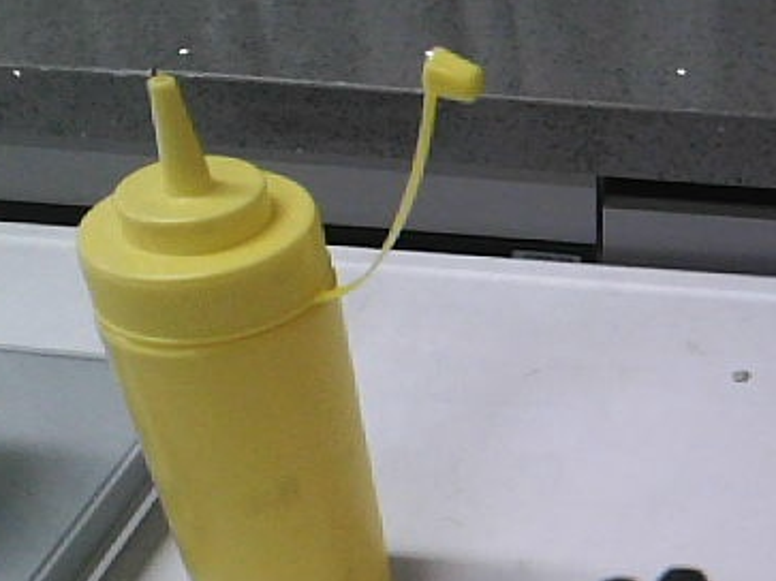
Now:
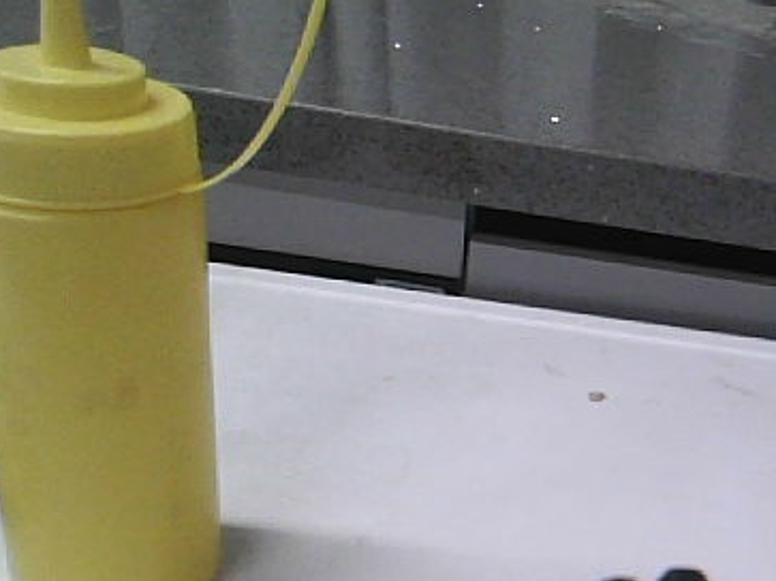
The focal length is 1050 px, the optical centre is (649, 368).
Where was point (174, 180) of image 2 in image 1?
[307, 293]
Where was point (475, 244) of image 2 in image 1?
[609, 209]
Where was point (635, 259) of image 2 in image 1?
[775, 211]
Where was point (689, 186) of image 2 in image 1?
out of view
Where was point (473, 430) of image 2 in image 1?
[620, 427]
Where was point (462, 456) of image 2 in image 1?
[612, 458]
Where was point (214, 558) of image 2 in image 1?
out of view
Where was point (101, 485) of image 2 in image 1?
[277, 570]
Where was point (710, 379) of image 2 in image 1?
out of view
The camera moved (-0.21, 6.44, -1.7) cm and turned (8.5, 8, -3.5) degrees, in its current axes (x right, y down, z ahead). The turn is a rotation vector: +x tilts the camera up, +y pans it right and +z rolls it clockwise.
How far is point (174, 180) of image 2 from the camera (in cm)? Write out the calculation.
In image 1: (307, 293)
Lens distortion: small
Without the rotation = (307, 293) rotated by (-8.5, -8, 3.5) degrees = (137, 423)
Shift in y = 423 − 180 = 243 px
Pixels from centre = 423 − 368 = 55 px
Depth = (focal length × move down − pixels from centre × move ahead) ÷ shift = (1050 × 6.44 − 55 × (-1.7)) ÷ 243 = (6762 − (-93.5)) ÷ 243 = 6855.5 ÷ 243 = 28.2 cm
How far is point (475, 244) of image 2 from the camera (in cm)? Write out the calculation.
In image 1: (609, 209)
Lens distortion: small
Without the rotation = (609, 209) rotated by (-8.5, -8, 3.5) degrees = (467, 358)
Shift in y = 358 − 244 = 114 px
Pixels from centre = 358 − 368 = -10 px
Depth = (focal length × move down − pixels from centre × move ahead) ÷ shift = (1050 × 6.44 − (-10) × (-1.7)) ÷ 114 = (6762 − 17) ÷ 114 = 6745 ÷ 114 = 59.2 cm
